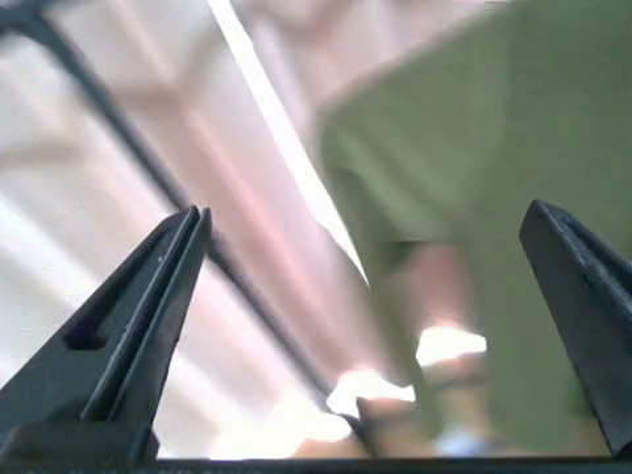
The distance between the lens and the surface at (212, 41) is 56cm.
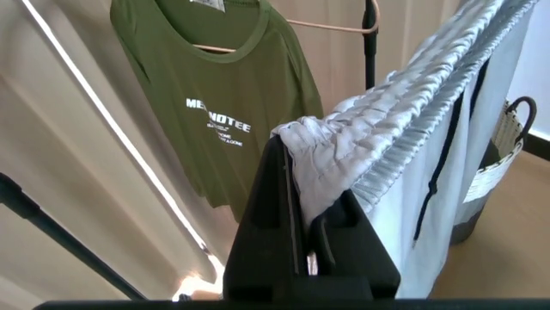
The distance between the lens and the surface at (199, 182) is 72cm.
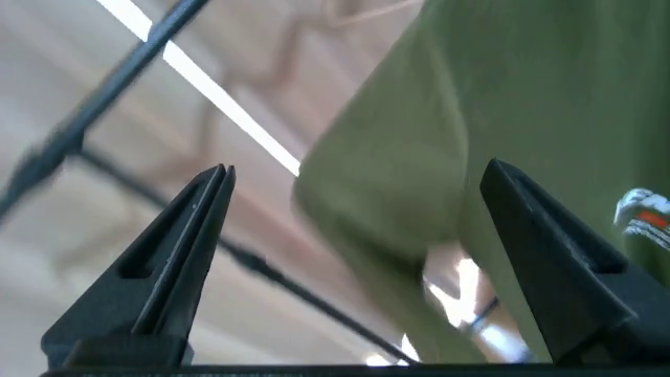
The distance between the lens and the surface at (372, 60) is 68cm.
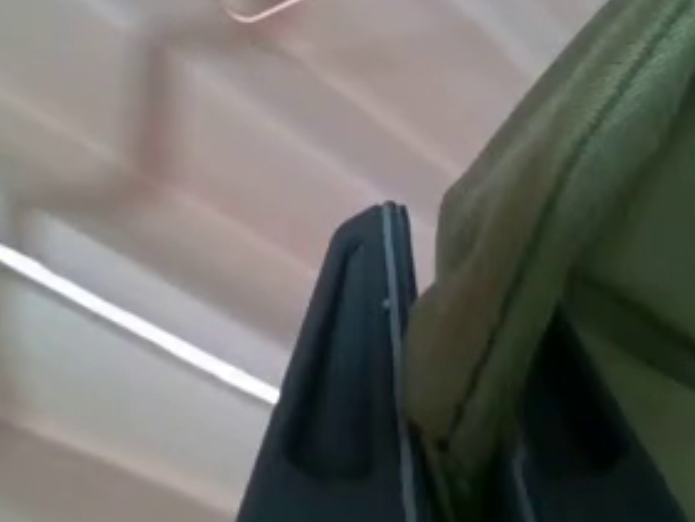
The distance between the lens and the surface at (186, 463) is 69cm.
